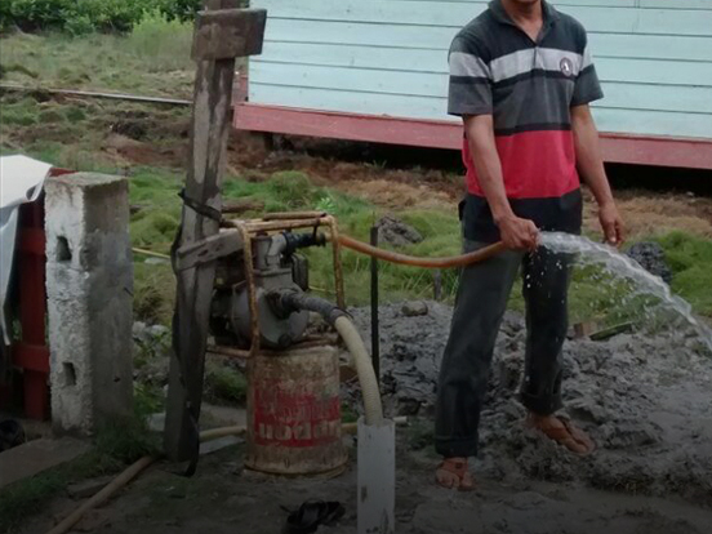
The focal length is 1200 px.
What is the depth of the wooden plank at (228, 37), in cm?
387.5
